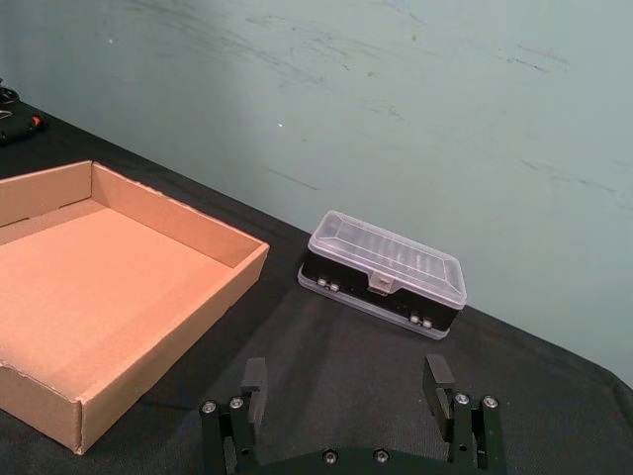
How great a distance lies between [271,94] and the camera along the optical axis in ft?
2.333

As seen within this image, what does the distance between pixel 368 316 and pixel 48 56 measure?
937 mm

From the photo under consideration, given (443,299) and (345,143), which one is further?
(345,143)

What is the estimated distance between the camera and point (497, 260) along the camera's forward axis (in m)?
0.683

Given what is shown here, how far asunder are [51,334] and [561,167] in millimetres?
671

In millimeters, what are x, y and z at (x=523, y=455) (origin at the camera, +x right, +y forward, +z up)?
(157, 291, -164)

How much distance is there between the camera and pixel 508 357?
39.5 cm

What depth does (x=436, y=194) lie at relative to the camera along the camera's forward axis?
67.6 centimetres

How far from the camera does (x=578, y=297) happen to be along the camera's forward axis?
65.8 cm

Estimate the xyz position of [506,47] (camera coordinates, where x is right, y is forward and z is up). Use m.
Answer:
(0.279, 0.563, 0.278)

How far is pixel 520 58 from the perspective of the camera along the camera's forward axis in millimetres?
562

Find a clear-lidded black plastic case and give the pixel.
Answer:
(385,272)

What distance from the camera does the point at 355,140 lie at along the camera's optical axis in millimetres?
690

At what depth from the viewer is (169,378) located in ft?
0.811

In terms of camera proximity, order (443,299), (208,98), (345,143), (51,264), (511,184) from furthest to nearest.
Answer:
(208,98) > (345,143) > (511,184) > (443,299) > (51,264)

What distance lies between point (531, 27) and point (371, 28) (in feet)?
0.756

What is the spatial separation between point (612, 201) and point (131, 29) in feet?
2.983

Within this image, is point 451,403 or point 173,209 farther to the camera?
point 173,209
